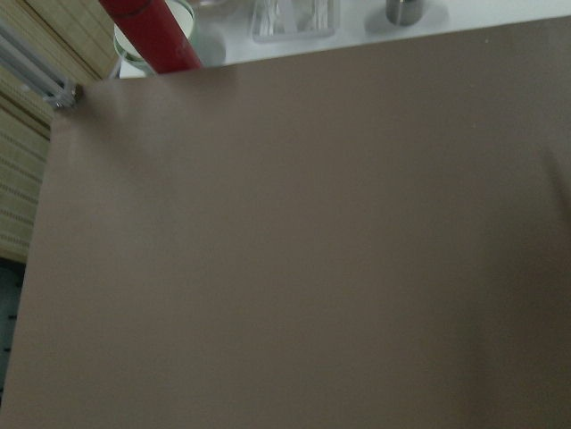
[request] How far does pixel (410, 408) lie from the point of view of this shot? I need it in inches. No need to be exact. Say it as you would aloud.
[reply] Fourteen inches
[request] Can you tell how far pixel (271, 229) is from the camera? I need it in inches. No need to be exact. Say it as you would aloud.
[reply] Seventeen inches
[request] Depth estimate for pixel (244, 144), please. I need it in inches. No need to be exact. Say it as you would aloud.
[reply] Nineteen inches
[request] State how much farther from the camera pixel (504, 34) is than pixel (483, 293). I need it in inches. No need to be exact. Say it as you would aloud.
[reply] Three inches
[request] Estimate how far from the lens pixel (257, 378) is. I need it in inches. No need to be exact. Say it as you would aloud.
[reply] Fifteen inches
